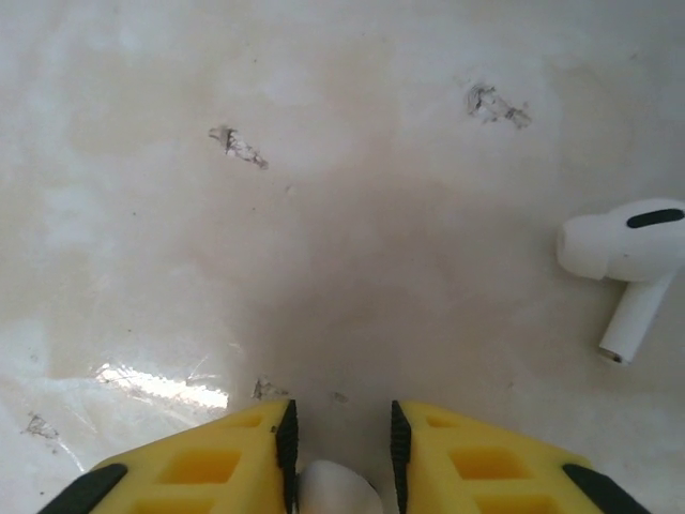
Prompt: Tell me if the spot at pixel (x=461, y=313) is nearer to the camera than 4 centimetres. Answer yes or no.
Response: no

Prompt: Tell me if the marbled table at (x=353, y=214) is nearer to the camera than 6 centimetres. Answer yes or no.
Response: no

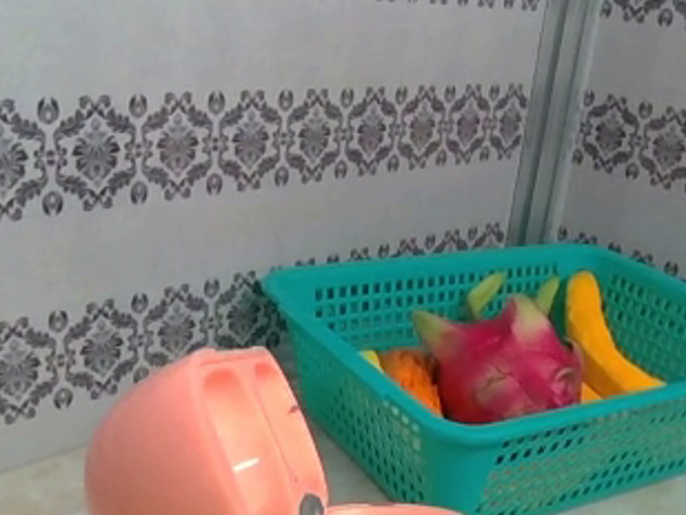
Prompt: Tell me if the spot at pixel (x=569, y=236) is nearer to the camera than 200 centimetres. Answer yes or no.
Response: yes

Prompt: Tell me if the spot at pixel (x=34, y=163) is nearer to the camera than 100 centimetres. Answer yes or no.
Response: yes

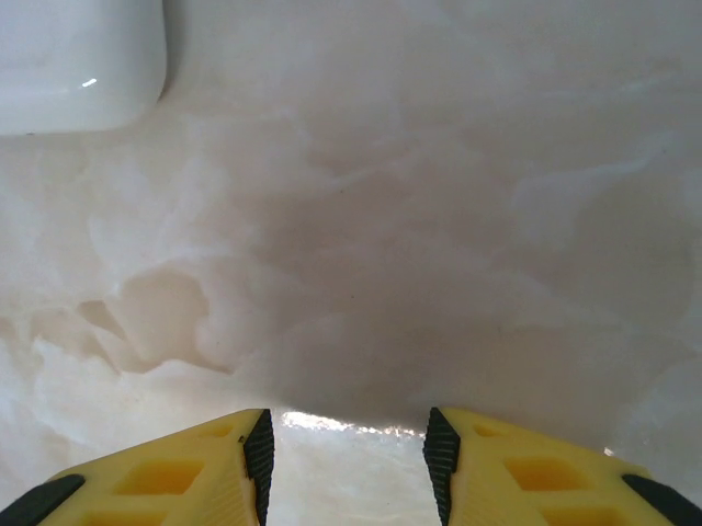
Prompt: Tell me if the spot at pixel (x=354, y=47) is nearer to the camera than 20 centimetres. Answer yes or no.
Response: yes

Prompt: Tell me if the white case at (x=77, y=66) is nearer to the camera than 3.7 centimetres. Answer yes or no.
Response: no

